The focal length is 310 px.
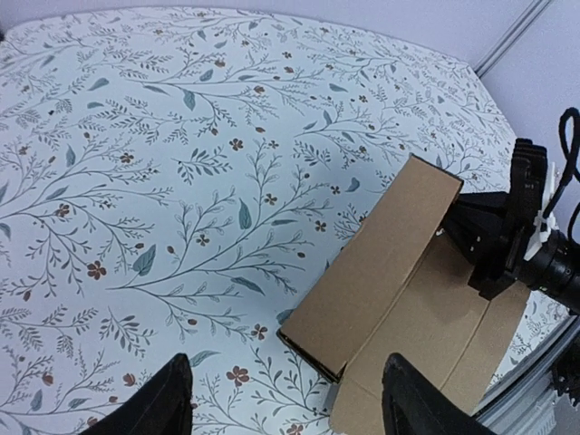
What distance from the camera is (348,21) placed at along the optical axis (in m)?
0.564

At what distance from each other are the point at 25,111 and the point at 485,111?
887 millimetres

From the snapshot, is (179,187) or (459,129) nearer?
(179,187)

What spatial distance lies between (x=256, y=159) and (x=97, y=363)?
0.274 meters

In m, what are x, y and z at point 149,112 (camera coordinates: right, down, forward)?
(-0.167, -0.122, 0.337)

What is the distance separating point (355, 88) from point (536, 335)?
527mm

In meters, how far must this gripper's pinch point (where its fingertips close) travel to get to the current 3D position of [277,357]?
0.194

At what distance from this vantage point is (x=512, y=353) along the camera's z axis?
34.9 cm

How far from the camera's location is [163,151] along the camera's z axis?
321mm

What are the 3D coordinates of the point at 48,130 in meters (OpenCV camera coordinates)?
(-0.286, -0.098, 0.285)

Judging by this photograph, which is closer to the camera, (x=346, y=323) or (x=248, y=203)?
(x=346, y=323)

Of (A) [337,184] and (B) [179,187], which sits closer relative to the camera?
(B) [179,187]

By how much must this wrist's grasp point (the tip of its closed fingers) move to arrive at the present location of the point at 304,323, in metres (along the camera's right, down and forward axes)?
(0.011, 0.020, 0.101)

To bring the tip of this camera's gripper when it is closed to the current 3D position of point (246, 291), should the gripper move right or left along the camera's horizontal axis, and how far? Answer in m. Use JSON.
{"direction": "left", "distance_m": 0.039}

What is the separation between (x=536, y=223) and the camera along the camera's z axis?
0.167 m

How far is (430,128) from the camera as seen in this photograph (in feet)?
1.621

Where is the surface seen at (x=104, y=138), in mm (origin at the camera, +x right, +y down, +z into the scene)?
(-209, -86, 306)

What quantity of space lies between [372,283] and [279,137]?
0.784 feet

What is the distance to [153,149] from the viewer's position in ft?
1.046

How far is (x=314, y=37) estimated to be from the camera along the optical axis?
50.6 centimetres

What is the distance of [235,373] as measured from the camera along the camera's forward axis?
0.820 feet

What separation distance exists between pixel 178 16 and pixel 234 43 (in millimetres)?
121

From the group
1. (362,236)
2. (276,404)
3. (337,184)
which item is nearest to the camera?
(362,236)

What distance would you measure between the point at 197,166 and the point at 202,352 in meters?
0.193

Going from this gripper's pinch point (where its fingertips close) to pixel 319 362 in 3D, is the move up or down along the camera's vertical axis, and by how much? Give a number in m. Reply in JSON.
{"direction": "down", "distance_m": 0.042}

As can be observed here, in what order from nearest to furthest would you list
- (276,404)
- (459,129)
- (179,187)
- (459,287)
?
(276,404), (459,287), (179,187), (459,129)

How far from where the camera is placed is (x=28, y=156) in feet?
0.872
